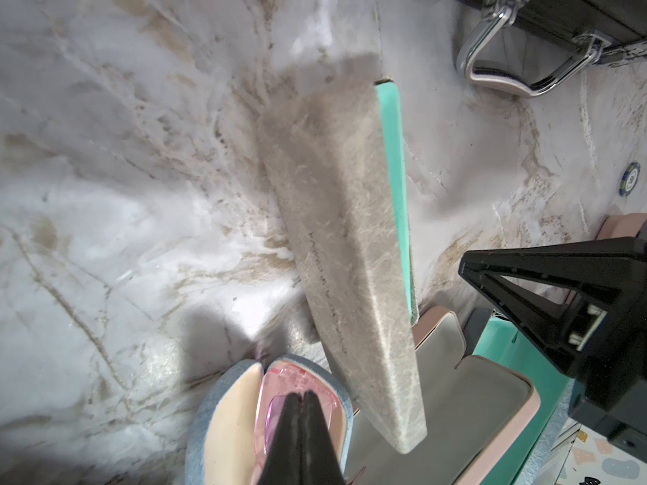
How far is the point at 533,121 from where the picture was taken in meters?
0.25

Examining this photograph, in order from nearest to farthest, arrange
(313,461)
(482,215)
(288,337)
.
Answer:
(313,461) → (288,337) → (482,215)

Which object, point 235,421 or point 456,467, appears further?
point 456,467

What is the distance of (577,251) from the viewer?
155mm

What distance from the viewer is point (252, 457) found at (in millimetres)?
170

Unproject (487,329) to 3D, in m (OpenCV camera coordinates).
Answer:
(0.167, 0.085, 0.291)

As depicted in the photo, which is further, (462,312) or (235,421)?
(462,312)

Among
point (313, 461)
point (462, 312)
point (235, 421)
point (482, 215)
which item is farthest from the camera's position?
point (462, 312)

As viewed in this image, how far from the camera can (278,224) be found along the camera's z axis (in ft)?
0.53

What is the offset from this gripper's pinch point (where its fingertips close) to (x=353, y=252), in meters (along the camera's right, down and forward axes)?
(0.017, -0.050, 0.000)

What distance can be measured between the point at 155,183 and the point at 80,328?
0.07 m

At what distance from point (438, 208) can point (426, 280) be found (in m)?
0.06

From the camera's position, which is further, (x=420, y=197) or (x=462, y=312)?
(x=462, y=312)

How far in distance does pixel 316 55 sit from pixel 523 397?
0.26 metres

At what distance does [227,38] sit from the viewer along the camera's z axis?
0.12m

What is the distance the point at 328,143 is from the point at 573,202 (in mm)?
361

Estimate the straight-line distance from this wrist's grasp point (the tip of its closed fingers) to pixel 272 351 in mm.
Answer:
91

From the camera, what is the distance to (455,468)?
0.20 meters

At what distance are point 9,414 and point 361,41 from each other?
0.817 ft

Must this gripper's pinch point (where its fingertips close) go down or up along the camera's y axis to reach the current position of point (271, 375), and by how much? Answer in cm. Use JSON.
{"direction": "down", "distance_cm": 2.2}

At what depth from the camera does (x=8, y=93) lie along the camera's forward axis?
0.09 metres

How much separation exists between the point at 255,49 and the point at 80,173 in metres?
0.09

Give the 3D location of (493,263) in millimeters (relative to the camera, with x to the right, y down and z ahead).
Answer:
(103, 13, 175)

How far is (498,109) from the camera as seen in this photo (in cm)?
22.1

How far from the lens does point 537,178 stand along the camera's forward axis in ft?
0.90

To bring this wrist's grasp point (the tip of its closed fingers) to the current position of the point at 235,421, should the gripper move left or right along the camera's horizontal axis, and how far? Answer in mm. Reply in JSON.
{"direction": "left", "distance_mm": 43}

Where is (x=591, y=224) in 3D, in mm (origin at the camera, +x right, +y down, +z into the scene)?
(324, -20, 359)
